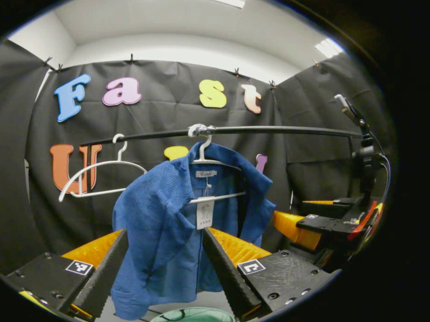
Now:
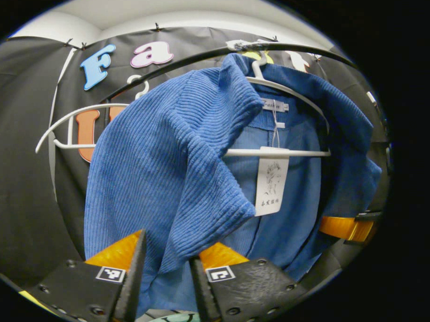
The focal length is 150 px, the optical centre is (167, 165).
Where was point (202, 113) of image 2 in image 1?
[171, 190]
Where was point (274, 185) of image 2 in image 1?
[206, 214]
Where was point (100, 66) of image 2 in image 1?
[74, 99]
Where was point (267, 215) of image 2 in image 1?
[205, 229]
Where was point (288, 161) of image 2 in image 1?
[214, 201]
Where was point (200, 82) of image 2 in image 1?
[170, 172]
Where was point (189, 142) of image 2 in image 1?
[167, 205]
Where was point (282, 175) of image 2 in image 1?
[210, 208]
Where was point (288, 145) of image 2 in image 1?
[215, 193]
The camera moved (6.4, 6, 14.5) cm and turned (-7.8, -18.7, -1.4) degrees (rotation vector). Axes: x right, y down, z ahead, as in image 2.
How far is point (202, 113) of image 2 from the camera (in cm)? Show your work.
In image 1: (171, 190)
Lens distortion: too large to triangulate
Estimated depth: about 10.4 cm
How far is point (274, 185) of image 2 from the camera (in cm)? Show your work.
In image 1: (206, 214)
Lens distortion: too large to triangulate
Estimated depth: about 12.4 cm
